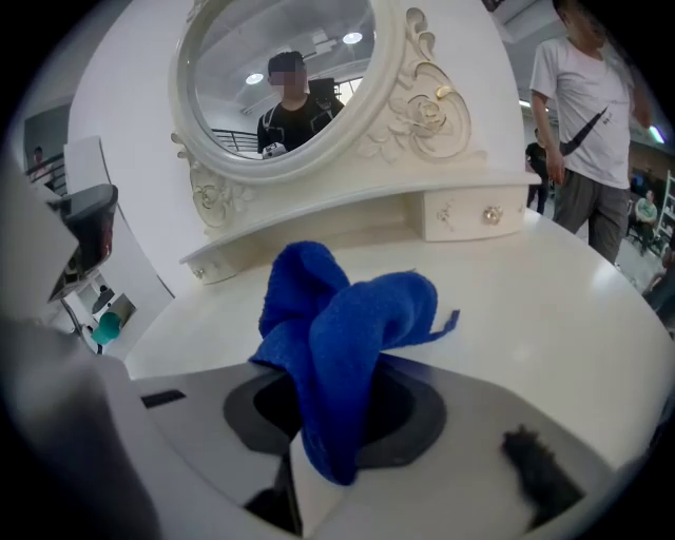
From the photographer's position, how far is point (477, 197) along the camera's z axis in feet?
0.49

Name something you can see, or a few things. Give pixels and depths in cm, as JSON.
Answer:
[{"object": "cloth", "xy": [340, 339], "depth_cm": 7.0}, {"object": "small drawer", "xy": [464, 216], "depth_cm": 16.9}]

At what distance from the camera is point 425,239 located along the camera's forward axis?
0.21 meters

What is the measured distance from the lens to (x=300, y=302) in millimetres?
97

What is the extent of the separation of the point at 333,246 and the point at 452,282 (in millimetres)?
204

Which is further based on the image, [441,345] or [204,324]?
[204,324]

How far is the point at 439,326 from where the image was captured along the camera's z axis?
0.12 meters

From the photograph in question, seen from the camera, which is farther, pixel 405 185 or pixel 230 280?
pixel 230 280

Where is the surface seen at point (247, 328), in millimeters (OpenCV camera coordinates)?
(-119, 72, 181)

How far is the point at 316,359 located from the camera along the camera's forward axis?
0.07 metres

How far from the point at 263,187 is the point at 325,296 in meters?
0.33

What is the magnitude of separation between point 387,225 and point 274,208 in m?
0.25

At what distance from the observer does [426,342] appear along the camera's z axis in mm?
115

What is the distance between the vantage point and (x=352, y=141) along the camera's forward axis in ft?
0.75

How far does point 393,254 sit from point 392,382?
17.9cm

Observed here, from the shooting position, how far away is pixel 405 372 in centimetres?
6.7

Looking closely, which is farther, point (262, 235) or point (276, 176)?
point (262, 235)

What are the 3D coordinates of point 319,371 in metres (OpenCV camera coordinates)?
(-0.010, 0.049, 0.070)
